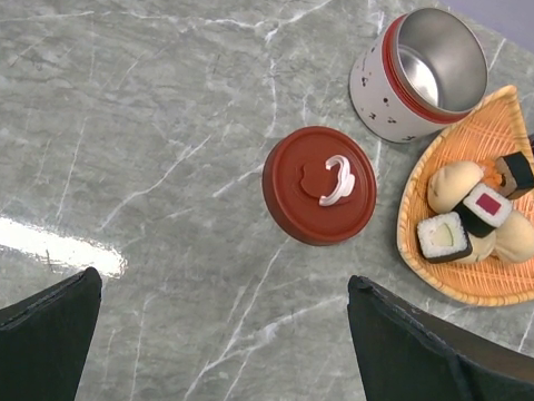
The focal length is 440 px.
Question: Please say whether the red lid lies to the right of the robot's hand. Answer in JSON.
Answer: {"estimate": true}

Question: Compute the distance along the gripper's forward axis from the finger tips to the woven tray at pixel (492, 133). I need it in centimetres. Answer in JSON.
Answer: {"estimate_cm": 30.5}

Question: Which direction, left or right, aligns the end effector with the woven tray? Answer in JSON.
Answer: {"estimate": "right"}

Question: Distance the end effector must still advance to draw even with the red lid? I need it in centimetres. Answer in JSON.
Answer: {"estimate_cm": 21.6}

